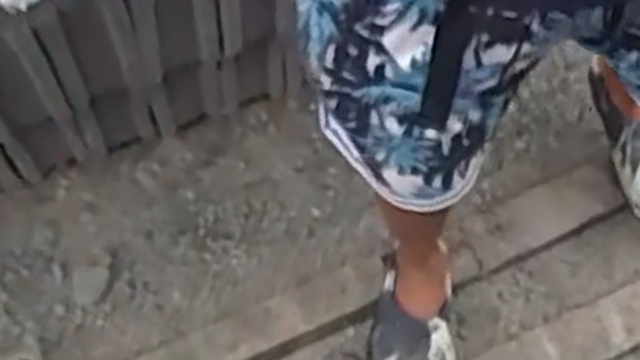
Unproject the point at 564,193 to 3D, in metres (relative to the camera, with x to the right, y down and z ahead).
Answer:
(0.357, 0.020, 1.390)

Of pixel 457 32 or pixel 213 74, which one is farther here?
pixel 213 74

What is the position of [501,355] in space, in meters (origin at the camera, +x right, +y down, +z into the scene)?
(0.241, 0.233, 1.256)

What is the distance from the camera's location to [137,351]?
4.199 ft

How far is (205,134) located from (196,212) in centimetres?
12.8

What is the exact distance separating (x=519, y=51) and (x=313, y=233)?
72.6 centimetres

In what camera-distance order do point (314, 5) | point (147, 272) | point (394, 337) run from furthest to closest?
point (147, 272)
point (394, 337)
point (314, 5)

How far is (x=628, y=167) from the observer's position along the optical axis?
129.2 centimetres

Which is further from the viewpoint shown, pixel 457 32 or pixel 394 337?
pixel 394 337

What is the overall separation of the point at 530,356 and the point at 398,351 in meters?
0.185

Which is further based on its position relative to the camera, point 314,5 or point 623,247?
point 623,247

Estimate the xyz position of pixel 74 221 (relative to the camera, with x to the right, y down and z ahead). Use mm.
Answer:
(-348, 60, 1399)

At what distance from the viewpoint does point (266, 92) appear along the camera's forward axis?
1484 mm

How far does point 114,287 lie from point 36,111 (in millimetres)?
286

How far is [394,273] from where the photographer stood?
128.3 cm

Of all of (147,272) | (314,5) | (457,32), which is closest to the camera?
(457,32)

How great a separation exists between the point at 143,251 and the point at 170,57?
0.306 meters

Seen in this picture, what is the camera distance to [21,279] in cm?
135.3

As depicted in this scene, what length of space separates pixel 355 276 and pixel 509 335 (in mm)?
231

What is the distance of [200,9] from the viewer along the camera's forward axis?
1.136 metres

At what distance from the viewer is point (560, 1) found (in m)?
0.644

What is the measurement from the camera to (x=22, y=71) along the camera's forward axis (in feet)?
3.585

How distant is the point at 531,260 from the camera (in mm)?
1370
